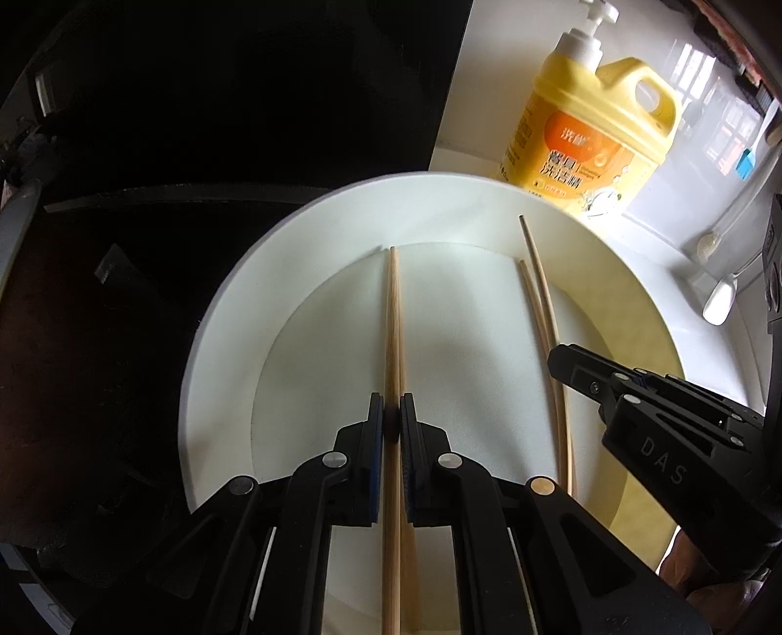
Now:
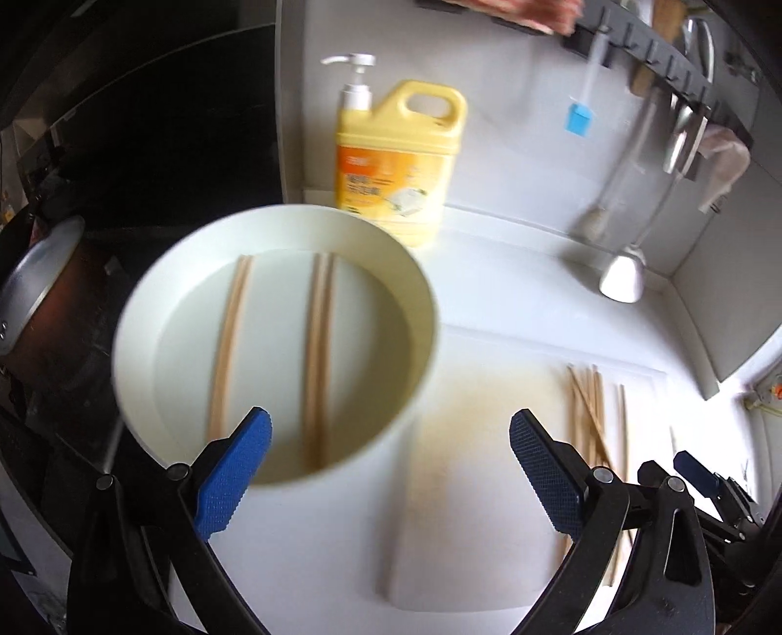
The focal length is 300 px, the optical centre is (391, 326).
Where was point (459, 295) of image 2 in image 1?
hidden
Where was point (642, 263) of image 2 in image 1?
[735, 291]
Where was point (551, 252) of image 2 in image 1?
[664, 263]
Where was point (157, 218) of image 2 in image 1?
[183, 170]
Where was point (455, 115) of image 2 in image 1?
[670, 121]
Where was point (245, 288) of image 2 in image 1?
[408, 315]
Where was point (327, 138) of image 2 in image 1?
[480, 83]
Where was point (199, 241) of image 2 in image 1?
[317, 222]
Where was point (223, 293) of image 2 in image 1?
[366, 324]
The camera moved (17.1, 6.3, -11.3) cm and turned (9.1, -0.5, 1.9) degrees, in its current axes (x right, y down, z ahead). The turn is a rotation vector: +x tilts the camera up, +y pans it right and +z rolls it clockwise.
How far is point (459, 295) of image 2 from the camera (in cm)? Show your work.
Match in image 1: hidden, so can't triangulate
Estimated depth ≈ 35.8 cm
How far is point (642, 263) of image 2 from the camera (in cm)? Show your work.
Match in image 1: (735, 291)
Lens distortion: too large to triangulate
Estimated depth ≈ 35.2 cm
